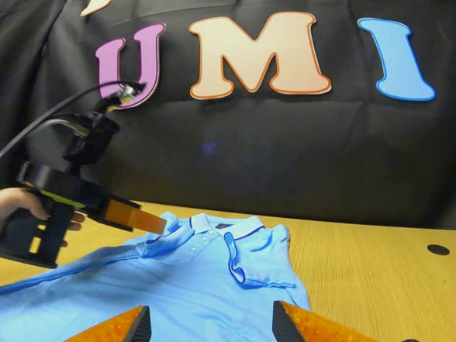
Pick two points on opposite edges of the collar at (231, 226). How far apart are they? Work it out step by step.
Actual size: about 14.9 cm
Edges: (190, 224), (259, 228)
Apparent size = sqrt((259 - 190)^2 + (228 - 224)^2) = 69 px
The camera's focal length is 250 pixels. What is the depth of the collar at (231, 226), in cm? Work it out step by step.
Depth = focal length * actual size / apparent size = 250 * 14.9 / 69 = 54.0 cm
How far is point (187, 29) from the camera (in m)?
0.545
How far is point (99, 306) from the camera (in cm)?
25.9
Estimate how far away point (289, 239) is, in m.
0.477
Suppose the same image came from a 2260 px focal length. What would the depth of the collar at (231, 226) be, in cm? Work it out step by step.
Depth = focal length * actual size / apparent size = 2260 * 14.9 / 69 = 488.0 cm
